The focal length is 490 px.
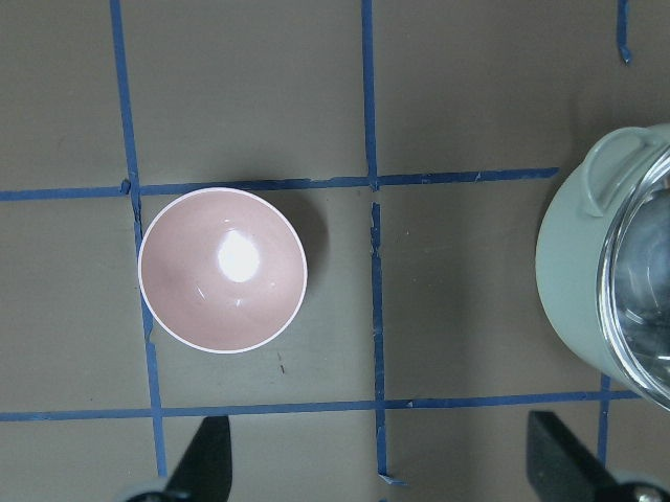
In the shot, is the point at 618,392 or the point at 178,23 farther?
the point at 618,392

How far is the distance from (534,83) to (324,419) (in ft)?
1.323

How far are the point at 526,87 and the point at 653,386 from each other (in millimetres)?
288

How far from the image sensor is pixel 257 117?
1.558ft

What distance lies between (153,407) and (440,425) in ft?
1.009

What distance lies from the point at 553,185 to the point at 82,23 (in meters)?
0.484

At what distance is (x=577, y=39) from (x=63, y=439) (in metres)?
0.669

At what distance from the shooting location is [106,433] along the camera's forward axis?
523mm

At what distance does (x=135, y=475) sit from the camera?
53.1 cm

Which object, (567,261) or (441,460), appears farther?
(441,460)

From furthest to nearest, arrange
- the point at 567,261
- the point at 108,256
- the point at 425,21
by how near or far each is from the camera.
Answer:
the point at 108,256
the point at 425,21
the point at 567,261

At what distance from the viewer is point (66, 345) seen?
1.671 ft

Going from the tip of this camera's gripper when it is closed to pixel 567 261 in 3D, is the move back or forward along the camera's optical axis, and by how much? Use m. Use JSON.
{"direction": "forward", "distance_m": 0.248}

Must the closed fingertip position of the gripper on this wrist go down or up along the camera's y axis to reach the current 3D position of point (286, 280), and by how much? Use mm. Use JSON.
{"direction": "up", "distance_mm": 30}

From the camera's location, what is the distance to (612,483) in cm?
11.1

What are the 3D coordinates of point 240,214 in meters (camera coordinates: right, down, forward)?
(-0.093, -0.036, 0.465)

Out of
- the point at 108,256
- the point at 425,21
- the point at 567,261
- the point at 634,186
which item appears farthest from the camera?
the point at 108,256

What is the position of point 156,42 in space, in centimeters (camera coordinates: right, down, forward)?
(-17.4, -20.2, 46.5)

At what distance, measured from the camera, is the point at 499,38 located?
46.3cm

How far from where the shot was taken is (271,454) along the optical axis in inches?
20.72

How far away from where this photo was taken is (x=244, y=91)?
471 millimetres

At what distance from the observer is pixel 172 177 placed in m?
0.484

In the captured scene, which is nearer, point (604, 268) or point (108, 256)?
point (604, 268)

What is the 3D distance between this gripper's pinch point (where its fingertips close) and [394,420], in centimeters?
38.3

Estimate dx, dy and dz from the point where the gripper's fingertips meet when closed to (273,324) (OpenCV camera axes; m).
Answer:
(-0.072, 0.009, 0.288)

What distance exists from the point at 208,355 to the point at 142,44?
1.035 feet

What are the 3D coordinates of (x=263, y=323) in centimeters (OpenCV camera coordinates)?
(-7.1, 6.7, 46.0)
